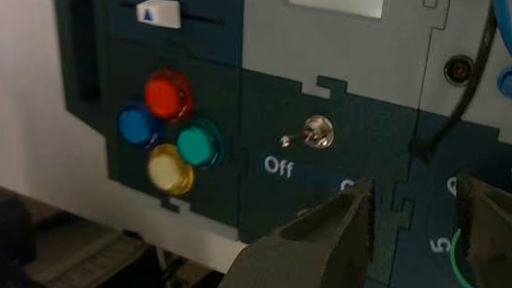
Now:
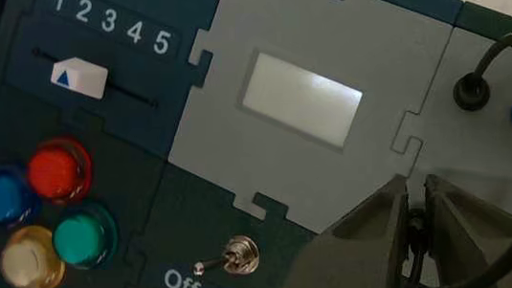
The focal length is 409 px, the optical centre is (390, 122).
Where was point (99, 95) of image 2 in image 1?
[177, 25]
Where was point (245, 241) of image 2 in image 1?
[319, 119]
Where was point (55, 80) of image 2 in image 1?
[142, 19]
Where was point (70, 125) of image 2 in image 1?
[164, 58]
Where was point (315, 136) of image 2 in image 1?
[355, 13]
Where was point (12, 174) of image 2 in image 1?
[137, 107]
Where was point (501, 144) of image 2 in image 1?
out of view
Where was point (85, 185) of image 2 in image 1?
[188, 102]
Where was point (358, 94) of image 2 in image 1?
out of view
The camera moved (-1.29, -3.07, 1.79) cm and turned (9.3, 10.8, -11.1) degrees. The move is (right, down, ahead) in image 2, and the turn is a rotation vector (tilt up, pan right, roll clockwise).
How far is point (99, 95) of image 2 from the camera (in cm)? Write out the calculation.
Match in image 1: (177, 25)
Lens distortion: small
Corrected for the turn = (177, 25) rotated by (-9.3, -10.8, 11.1) degrees = (97, 35)
Shift in y = 35 − 95 = -60 px
Pixels from centre = 35 − 122 = -87 px
Depth = (focal length × move down − pixels from centre × move ahead) / shift = (409 × (-3.07) − (-87) × 1.79) / (-60) = (-1255.63 − (-155.73)) / (-60) = -1099.9 / (-60) = 18.3 cm
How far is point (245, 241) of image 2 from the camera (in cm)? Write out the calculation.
Match in image 1: (319, 119)
Lens distortion: small
Corrected for the turn = (319, 119) rotated by (-9.3, -10.8, 11.1) degrees = (231, 165)
Shift in y = 165 − 241 = -76 px
Pixels from centre = 165 − 122 = 43 px
Depth = (focal length × move down − pixels from centre × move ahead) / shift = (409 × (-3.07) − 43 × 1.79) / (-76) = (-1255.63 − 76.97) / (-76) = -1332.6 / (-76) = 17.5 cm
